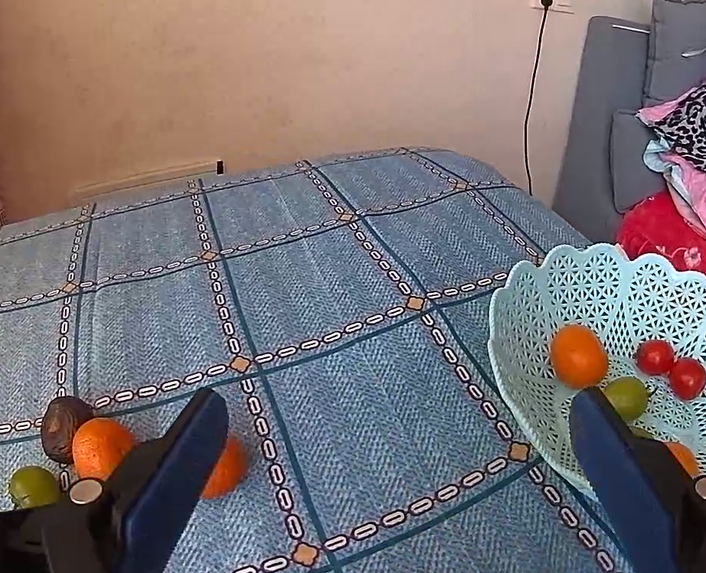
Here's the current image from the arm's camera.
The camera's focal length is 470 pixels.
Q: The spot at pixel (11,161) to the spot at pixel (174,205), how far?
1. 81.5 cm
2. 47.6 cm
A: 1
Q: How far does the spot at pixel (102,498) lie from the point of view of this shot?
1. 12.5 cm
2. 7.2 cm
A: 2
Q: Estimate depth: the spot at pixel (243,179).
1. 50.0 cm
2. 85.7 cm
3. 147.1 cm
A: 1
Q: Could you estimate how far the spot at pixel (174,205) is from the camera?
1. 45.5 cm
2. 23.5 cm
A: 1
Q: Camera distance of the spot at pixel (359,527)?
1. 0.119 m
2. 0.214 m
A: 2
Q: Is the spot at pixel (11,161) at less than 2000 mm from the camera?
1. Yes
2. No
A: 1
